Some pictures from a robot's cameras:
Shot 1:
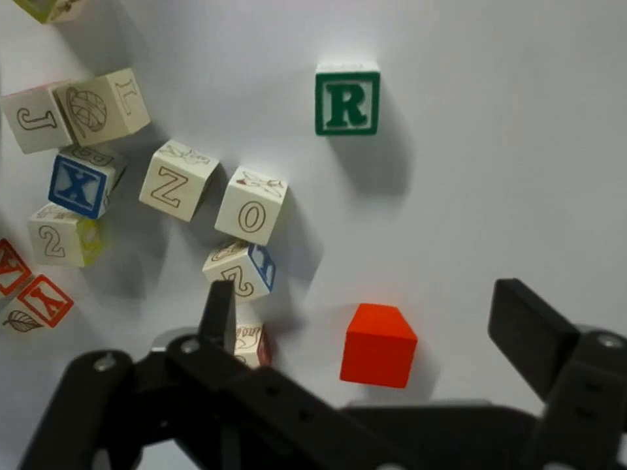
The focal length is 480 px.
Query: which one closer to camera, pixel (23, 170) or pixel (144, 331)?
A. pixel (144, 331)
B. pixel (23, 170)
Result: B
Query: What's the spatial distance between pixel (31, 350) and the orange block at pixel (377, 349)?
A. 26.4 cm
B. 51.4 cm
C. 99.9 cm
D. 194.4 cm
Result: A
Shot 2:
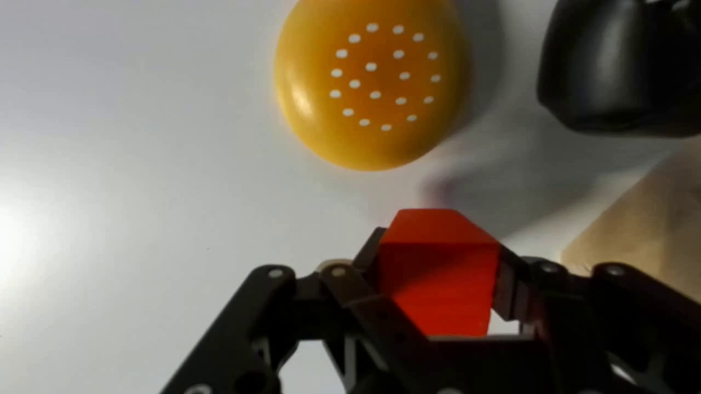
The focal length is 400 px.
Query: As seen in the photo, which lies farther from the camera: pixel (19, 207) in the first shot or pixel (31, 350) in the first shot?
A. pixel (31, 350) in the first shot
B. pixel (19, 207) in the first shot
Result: A
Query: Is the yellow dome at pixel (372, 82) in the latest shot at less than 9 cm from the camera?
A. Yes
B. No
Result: B
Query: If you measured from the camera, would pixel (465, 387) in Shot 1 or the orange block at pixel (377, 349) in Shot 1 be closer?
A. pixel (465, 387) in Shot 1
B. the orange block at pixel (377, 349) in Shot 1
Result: B
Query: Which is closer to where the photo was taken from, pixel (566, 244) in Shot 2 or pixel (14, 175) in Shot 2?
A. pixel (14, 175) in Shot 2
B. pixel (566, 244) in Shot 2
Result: A
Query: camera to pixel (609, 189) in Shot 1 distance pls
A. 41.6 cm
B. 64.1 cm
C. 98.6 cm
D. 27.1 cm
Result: D
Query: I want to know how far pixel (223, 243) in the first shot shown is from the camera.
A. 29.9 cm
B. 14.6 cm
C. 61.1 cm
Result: A
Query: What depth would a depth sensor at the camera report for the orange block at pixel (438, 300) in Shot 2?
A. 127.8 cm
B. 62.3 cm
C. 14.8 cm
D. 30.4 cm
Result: C
